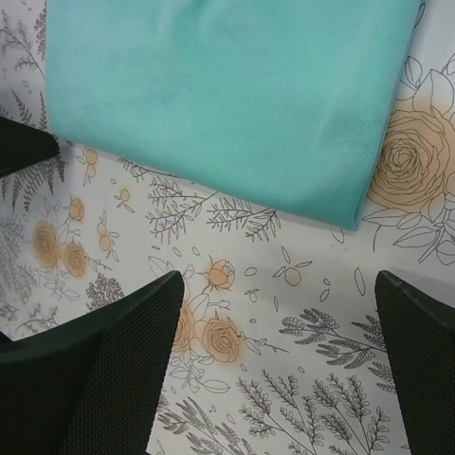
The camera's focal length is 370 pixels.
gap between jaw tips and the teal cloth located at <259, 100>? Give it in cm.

Something like 8.5 cm.

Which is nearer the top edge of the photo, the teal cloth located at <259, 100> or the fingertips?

The teal cloth located at <259, 100> is nearer the top of the photo than the fingertips.

